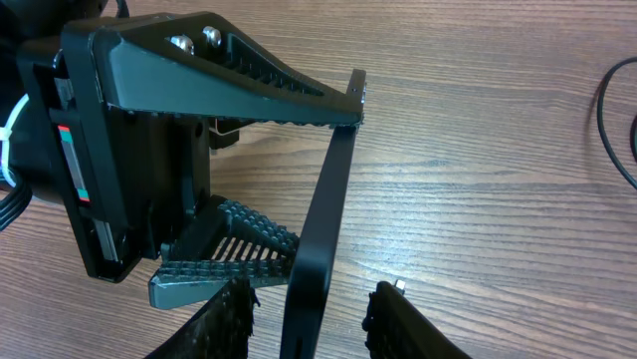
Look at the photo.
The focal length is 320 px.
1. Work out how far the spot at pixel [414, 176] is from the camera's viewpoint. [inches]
Maybe 13.6 inches.
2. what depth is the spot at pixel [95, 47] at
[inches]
3.3 inches from the camera.
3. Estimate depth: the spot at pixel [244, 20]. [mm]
That's 417 millimeters.
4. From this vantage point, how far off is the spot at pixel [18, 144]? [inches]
About 4.6 inches from the camera.
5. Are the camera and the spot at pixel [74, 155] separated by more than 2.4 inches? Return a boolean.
true
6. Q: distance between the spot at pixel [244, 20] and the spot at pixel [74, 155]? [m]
About 0.370 meters apart.
